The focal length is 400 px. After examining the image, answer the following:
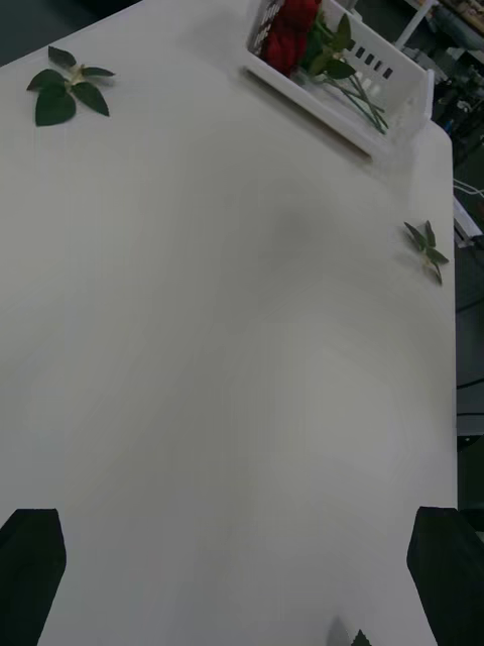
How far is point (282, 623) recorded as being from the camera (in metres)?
0.317

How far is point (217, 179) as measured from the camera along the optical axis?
55.2 centimetres

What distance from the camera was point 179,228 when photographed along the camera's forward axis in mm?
478

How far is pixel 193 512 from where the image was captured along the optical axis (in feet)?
1.081

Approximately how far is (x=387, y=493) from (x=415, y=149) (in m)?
0.799

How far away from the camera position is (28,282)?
1.202 feet

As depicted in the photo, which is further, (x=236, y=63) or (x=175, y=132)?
(x=236, y=63)

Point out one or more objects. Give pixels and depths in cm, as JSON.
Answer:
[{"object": "red flowers", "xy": [286, 28], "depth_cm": 70.9}]

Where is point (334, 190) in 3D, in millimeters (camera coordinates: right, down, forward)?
(160, -226, 669)

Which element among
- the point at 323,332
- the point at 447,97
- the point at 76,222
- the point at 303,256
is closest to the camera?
the point at 76,222

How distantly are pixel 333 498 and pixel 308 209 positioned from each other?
0.412m

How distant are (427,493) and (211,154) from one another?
0.522 meters

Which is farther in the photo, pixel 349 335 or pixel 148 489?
pixel 349 335

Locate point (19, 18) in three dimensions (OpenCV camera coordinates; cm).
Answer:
(-98.6, -136.6, 175.5)

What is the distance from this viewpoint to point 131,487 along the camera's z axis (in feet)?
1.047

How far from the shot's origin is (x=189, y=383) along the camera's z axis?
1.262 ft

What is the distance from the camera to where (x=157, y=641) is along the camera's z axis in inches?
10.93

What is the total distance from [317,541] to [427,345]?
1.102 ft
